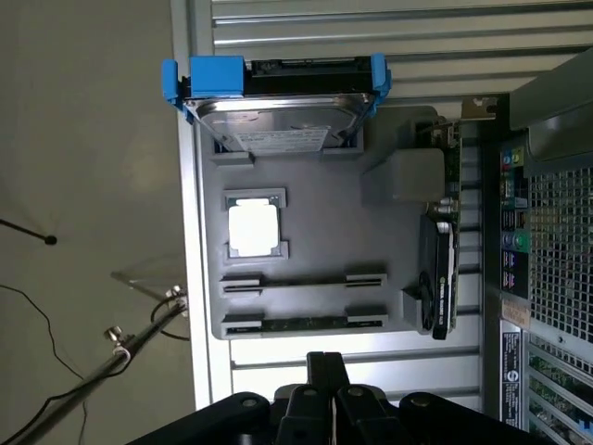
Q: Depth of the point at [366, 247] from the viewer? (Unit: inches)
A: 13.2
Q: Looking at this photo, what's the depth of the point at [448, 335]? (Unit: inches)
A: 13.6
Q: quick check: the point at [308, 72] or the point at [273, 324] closer to cam?
A: point at [308, 72]
Q: Please give distance of the point at [302, 327] from the point at [366, 247]. (Unit: inches)
A: 3.6
